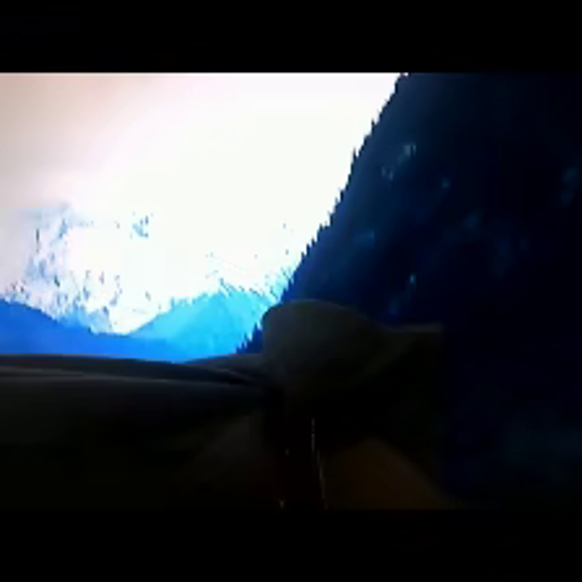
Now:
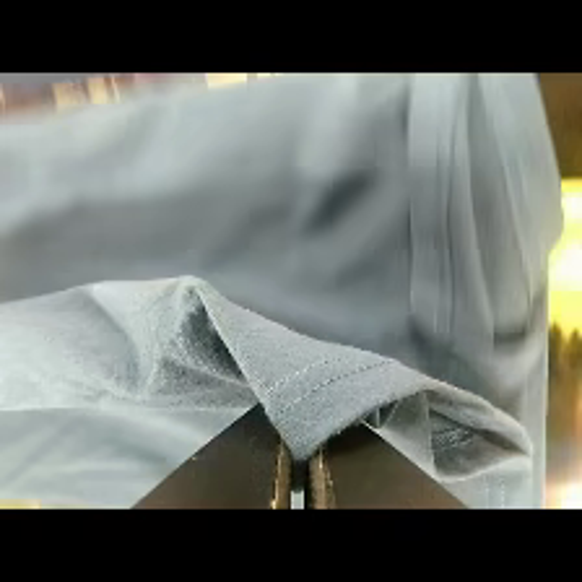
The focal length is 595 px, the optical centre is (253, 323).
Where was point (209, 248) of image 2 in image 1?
out of view
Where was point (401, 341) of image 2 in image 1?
out of view
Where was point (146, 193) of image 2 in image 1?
out of view
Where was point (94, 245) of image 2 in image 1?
out of view
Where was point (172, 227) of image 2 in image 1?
out of view
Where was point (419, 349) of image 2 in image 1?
out of view
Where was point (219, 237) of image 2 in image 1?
out of view
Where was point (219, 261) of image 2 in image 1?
out of view
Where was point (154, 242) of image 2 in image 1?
out of view
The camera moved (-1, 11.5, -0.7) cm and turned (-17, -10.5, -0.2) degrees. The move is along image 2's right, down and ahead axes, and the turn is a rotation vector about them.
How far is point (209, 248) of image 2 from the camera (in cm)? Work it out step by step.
Match in image 1: out of view, so can't triangulate
Depth by eye: about 29.2 cm
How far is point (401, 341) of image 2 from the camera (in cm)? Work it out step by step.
Match in image 1: out of view, so can't triangulate
Depth by eye: about 27.1 cm
